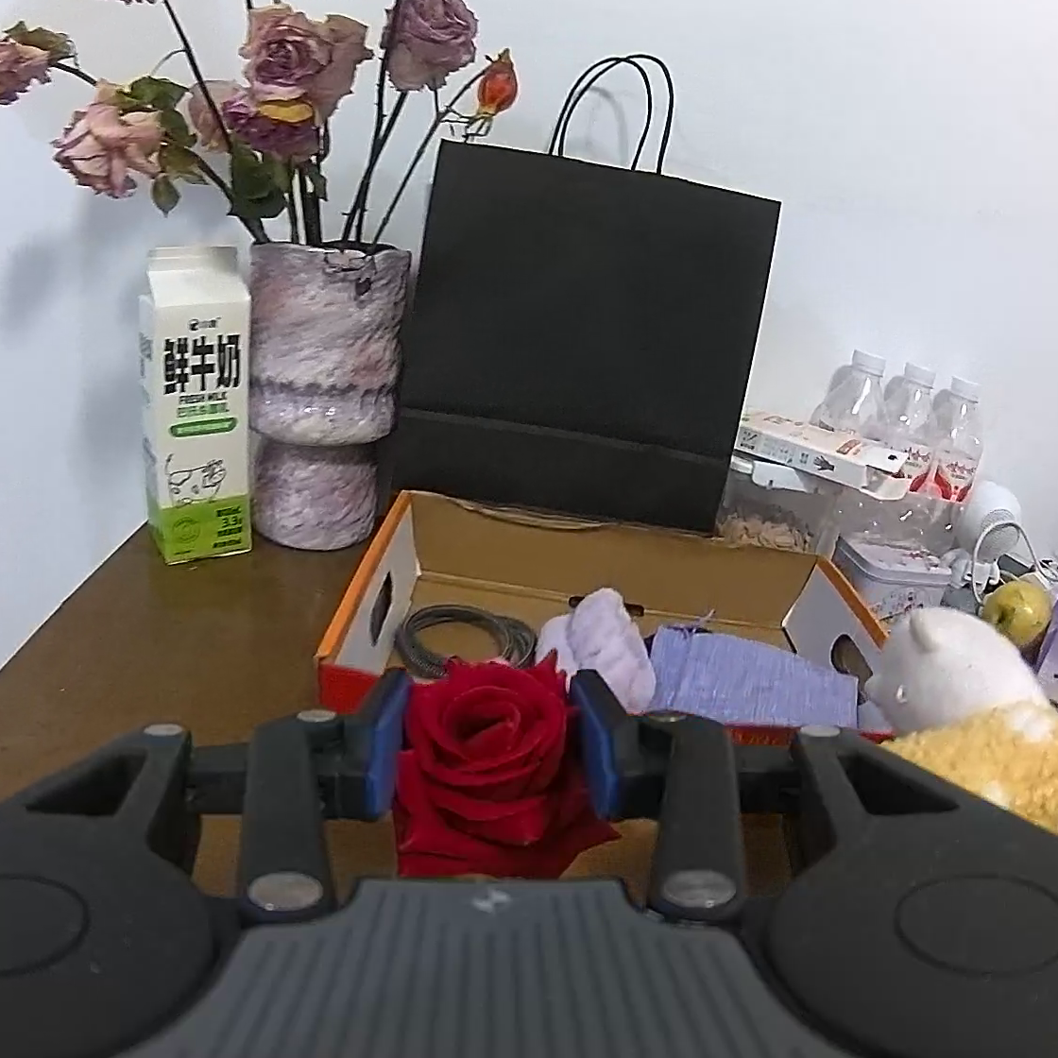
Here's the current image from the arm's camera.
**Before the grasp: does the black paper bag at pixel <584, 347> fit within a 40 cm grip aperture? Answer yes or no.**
Yes.

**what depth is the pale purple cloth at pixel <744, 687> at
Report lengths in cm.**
37.0 cm.

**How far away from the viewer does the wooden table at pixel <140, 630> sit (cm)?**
42.0 cm.

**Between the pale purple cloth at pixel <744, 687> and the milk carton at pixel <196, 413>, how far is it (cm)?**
40.6 cm.

